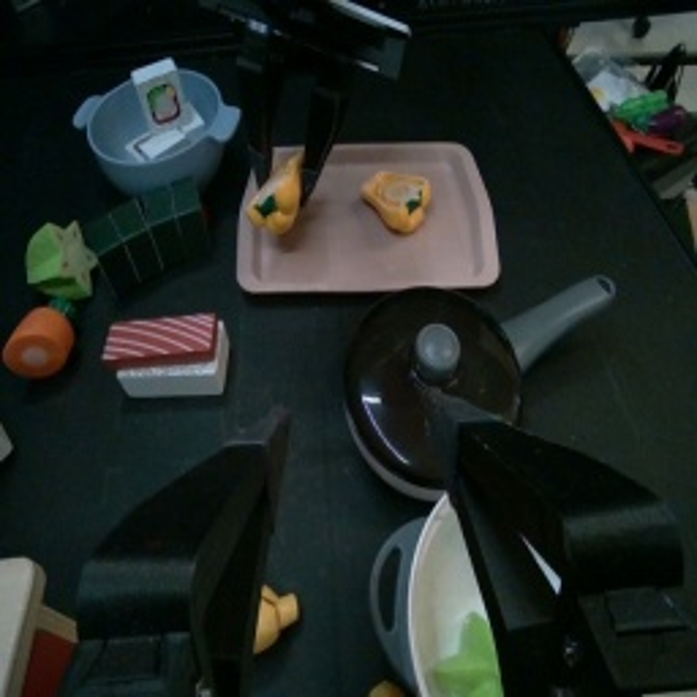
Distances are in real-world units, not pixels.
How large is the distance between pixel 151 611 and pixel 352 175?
40.8 cm

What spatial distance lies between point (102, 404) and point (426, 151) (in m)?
0.350

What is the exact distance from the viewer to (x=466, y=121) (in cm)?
48.2

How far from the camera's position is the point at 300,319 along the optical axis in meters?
0.354

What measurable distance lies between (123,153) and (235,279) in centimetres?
16.8

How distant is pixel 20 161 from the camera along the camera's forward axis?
458 mm

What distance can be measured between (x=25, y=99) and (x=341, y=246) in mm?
436

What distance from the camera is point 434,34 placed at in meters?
0.578

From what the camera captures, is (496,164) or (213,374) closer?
(213,374)

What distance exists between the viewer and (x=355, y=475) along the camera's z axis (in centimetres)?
29.3

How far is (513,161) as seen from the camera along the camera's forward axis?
0.447 m

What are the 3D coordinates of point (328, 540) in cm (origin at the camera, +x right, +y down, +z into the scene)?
(-1.4, 9.1, 27.4)

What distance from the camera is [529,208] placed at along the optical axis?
41.5 cm

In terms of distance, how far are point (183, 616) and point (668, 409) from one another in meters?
0.358

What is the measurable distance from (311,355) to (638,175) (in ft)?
1.209

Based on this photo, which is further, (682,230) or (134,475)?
(682,230)

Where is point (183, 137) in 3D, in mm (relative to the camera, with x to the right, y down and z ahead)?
(-163, -158, 417)

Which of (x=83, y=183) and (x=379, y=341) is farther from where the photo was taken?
(x=83, y=183)

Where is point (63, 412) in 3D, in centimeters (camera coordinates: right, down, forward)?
(-21.5, 3.4, 31.8)

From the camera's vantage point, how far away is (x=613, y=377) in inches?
12.84

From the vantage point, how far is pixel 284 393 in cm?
32.3
